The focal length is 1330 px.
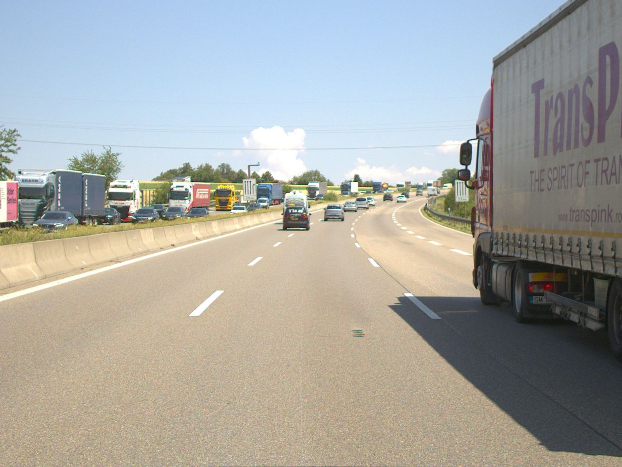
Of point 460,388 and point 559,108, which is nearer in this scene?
point 460,388

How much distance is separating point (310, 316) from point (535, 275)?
10.8 ft

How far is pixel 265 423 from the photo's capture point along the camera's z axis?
32.0 ft

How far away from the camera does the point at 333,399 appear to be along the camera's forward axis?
433 inches

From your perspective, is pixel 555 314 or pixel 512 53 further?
pixel 512 53

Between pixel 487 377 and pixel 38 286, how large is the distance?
1512 centimetres

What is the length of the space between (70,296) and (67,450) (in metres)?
15.1

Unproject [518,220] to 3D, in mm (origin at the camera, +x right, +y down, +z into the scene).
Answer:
(3071, -199, 19739)

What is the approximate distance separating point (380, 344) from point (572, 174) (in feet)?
10.1

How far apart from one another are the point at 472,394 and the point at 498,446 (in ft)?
8.27

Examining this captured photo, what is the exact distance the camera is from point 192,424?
31.6 feet

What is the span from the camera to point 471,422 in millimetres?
9895

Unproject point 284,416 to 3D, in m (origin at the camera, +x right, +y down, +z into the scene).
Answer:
(-0.20, 1.38, 10.08)

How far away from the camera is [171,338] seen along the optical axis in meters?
16.1

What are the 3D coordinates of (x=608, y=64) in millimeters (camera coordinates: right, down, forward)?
(3181, -1795, 14252)

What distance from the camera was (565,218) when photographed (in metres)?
16.5

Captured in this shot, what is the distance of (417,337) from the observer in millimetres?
16627

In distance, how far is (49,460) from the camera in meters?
8.21

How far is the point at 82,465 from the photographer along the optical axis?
26.4 feet

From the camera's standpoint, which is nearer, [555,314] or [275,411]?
[275,411]

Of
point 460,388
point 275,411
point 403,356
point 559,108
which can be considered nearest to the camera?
point 275,411

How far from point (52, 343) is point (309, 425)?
6399 mm

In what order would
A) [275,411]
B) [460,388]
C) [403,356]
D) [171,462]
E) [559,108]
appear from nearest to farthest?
[171,462], [275,411], [460,388], [403,356], [559,108]
